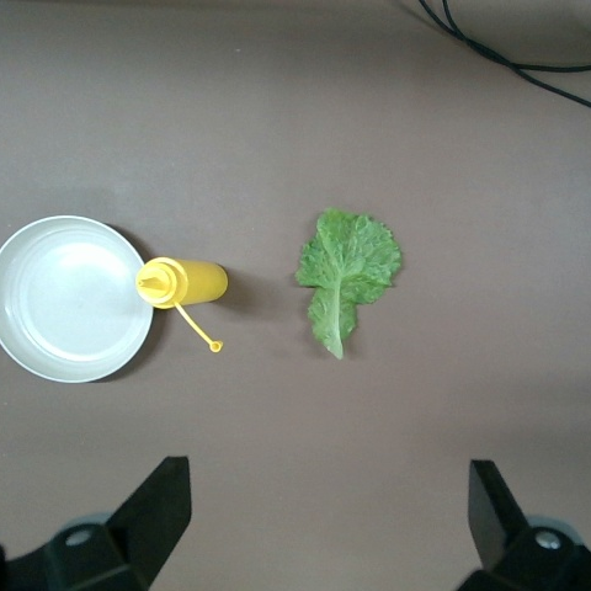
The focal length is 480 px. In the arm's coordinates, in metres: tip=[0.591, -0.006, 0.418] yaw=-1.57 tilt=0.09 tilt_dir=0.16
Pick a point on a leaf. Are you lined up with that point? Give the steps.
Leaf: pixel (350, 261)
Where the gripper would land: (358, 337)
Gap right in the picture ~ -0.008 m
Gap up in the picture ~ 0.092 m
Picture right, in the arm's axes = (cos(yaw), sin(yaw)) = (cos(-1.57), sin(-1.57)) = (0.001, -1.000)
Picture up, in the arm's axes = (-sin(yaw), cos(yaw)) = (1.000, 0.001)
Move = gap right * picture right + gap up * picture up = -0.008 * (0.001, -1.000) + 0.092 * (1.000, 0.001) = (0.092, 0.008) m
New position = tip + move = (0.591, -0.006) + (0.092, 0.008) = (0.683, 0.002) m
Distance to move = sqrt(0.092**2 + 0.008**2) = 0.092 m
Lined up (within 0.02 m)? 0.092 >= 0.02, so no
